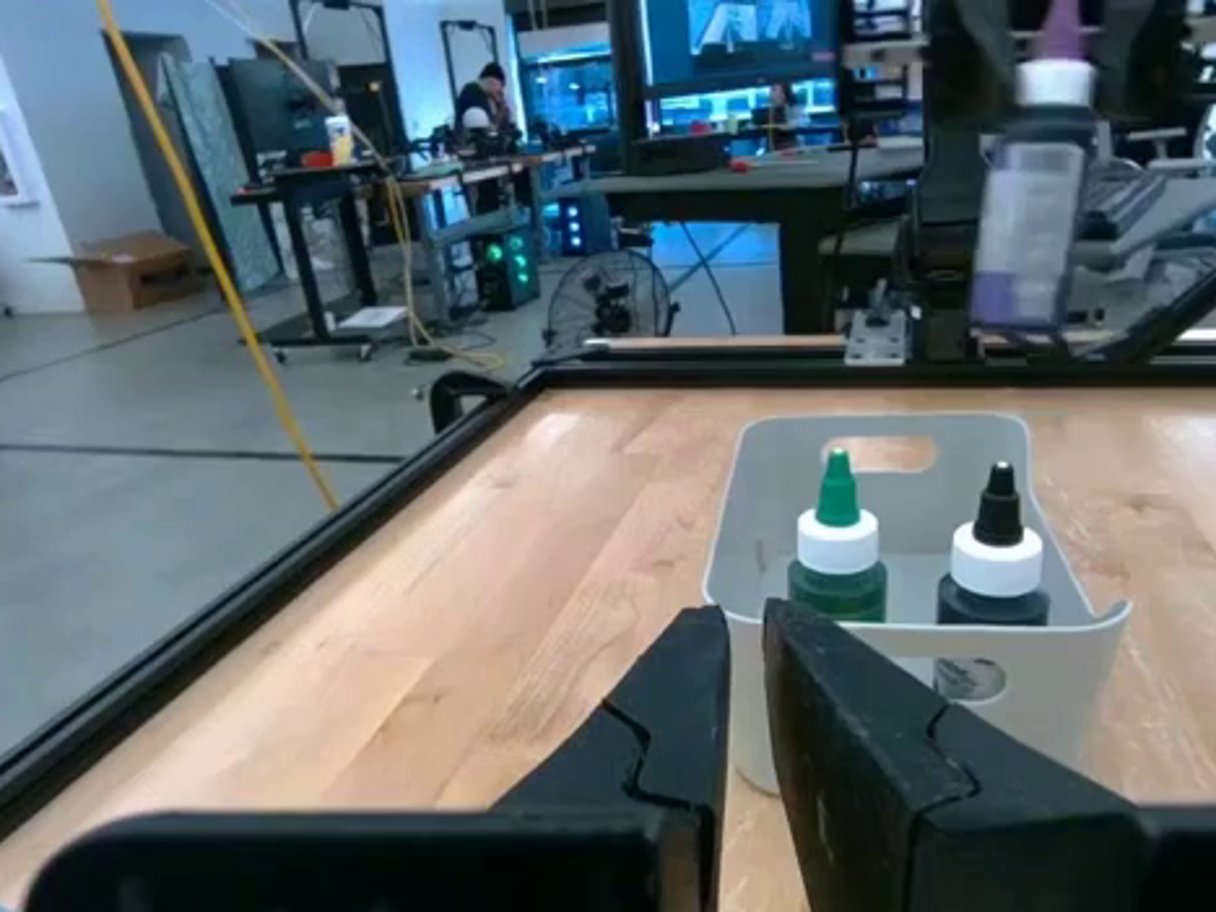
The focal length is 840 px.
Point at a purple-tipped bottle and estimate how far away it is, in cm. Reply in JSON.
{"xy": [1035, 180], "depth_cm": 29.9}
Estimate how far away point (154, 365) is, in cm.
474.5
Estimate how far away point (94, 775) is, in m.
0.36
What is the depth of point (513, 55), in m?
4.97
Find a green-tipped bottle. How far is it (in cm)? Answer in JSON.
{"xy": [840, 575], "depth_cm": 28.6}
